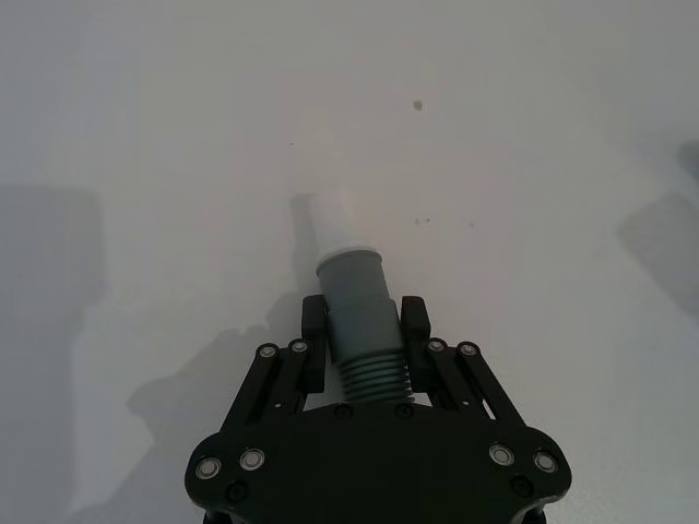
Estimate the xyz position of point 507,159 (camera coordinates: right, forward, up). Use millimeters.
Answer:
(87, 234, 57)

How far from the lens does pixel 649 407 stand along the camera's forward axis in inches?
7.90

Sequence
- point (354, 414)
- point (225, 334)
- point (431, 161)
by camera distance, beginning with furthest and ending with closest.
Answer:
point (431, 161)
point (225, 334)
point (354, 414)

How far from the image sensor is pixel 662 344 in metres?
0.216

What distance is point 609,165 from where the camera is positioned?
252 millimetres

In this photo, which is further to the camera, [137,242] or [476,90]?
[476,90]

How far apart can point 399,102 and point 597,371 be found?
16.8 cm

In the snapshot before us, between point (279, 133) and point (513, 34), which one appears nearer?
point (279, 133)

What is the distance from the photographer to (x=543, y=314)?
0.207 m

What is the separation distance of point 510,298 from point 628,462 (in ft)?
0.286

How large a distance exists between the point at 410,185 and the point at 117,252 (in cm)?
13.4

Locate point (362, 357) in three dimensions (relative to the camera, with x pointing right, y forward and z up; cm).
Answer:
(0.5, 15.6, -3.4)

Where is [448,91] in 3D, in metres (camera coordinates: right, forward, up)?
(0.056, 0.241, 0.097)

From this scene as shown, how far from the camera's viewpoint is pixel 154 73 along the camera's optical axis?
20.2cm

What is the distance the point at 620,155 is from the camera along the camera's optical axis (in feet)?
0.845

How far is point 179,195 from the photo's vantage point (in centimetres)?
18.4

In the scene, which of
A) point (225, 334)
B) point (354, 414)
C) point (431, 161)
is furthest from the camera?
point (431, 161)

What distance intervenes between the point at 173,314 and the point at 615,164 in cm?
25.6

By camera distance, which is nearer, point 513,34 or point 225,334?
point 225,334

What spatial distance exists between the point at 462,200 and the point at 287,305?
104mm

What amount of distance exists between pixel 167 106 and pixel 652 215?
0.269 meters

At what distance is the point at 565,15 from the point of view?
0.291m

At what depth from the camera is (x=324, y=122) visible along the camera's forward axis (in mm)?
214
